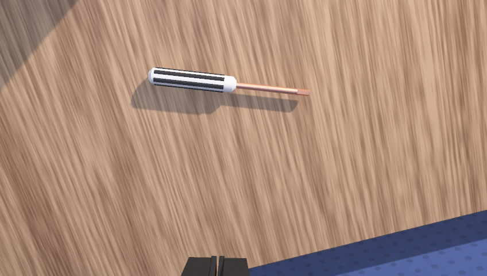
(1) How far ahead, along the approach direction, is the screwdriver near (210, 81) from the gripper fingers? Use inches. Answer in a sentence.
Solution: The remaining forward travel before the fingers are even with the screwdriver near (210, 81) is 7.6in.
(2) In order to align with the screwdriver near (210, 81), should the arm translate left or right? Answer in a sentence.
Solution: To line up with the screwdriver near (210, 81), the gripper must shift left.
